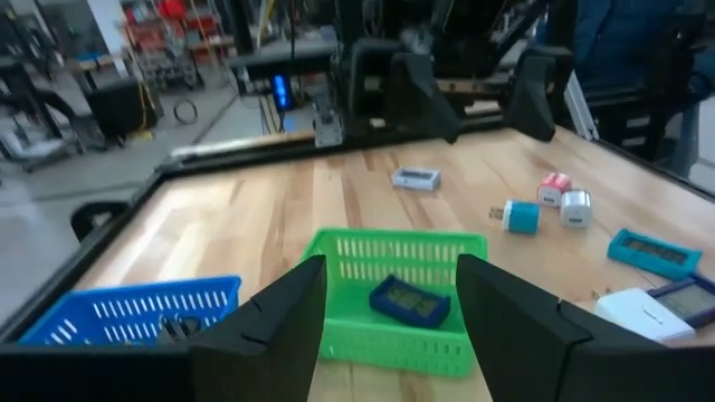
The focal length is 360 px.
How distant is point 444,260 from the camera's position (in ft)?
1.03

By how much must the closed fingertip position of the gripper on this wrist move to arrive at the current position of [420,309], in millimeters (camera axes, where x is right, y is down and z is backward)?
(38, 66, -183)

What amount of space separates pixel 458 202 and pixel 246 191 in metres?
0.32

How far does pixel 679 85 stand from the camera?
66.8cm

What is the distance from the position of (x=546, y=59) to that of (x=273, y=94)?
2.816 feet

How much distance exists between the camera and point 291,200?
52.3 cm

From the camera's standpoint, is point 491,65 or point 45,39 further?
point 45,39

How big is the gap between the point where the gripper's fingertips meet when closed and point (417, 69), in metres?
0.19

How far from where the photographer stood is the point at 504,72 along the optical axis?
12.36 inches

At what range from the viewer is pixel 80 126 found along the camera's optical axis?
371.1 centimetres

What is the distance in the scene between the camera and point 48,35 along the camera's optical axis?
3.42 m

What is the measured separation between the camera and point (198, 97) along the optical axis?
462.4 centimetres

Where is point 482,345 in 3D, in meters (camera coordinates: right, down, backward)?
(0.030, 0.035, -0.089)

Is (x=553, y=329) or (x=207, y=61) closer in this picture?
(x=553, y=329)

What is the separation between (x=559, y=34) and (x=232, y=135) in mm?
3210

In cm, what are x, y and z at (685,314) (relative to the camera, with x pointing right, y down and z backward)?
(23.8, 8.1, -26.3)

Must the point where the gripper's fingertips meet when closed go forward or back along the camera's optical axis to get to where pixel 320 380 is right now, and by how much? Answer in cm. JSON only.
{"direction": "forward", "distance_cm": 15.7}

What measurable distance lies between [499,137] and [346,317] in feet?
1.51

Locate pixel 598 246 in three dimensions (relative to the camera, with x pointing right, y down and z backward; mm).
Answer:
(236, 42, -357)

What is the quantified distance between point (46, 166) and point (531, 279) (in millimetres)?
4611

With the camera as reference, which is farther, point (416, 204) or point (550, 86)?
point (416, 204)

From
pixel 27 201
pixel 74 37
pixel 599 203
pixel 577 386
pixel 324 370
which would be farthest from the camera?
pixel 74 37

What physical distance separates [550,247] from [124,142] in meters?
4.35

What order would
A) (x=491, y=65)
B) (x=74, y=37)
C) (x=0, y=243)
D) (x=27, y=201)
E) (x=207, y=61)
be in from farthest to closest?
1. (x=207, y=61)
2. (x=74, y=37)
3. (x=27, y=201)
4. (x=0, y=243)
5. (x=491, y=65)

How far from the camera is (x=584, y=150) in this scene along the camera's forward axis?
0.55m

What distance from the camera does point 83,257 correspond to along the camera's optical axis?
42.9cm

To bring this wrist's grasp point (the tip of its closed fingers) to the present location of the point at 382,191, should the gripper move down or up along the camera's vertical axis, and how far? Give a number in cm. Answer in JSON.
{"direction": "up", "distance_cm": 3.7}
